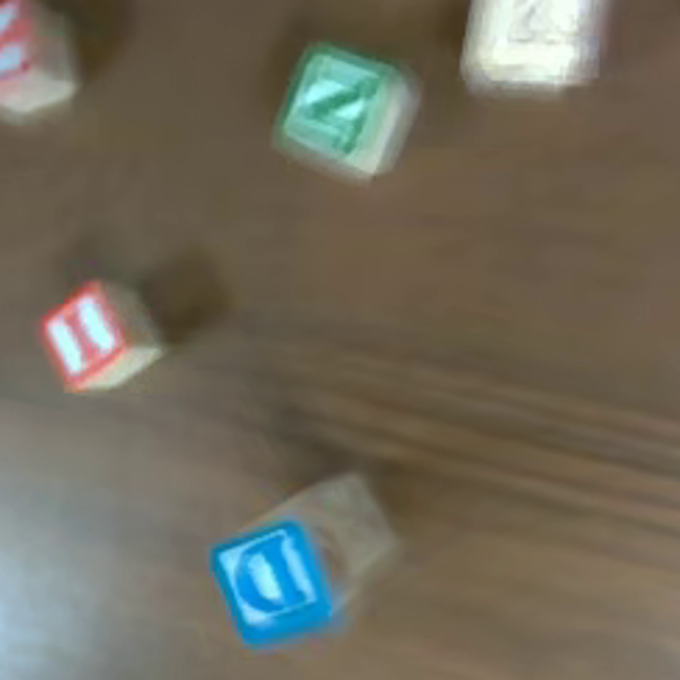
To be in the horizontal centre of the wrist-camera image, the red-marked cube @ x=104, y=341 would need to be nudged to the right.
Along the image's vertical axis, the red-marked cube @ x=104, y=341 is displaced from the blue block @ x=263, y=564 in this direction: up.
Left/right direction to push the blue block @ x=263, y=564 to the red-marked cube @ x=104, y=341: left.
